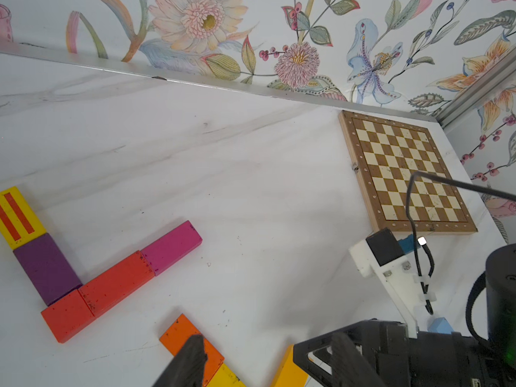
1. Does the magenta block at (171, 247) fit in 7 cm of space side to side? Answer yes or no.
yes
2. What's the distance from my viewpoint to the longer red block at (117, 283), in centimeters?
approximately 25.2 cm
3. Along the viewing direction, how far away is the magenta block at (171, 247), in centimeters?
approximately 28.5 cm
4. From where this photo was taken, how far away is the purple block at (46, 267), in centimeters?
approximately 23.9 cm
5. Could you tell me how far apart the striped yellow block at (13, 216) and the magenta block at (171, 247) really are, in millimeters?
approximately 145 mm
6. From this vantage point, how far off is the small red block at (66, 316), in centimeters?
approximately 22.8 cm
